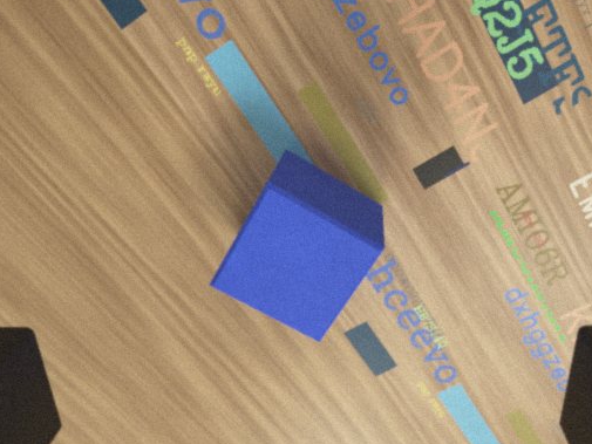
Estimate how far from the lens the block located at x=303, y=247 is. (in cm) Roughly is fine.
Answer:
16 cm
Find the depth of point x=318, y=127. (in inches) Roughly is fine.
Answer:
7 in
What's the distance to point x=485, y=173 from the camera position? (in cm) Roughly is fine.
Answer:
19 cm
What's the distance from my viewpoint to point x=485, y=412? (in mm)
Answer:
224 mm
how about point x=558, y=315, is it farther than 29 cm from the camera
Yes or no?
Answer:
no
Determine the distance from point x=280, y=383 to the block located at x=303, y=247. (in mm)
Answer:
90 mm
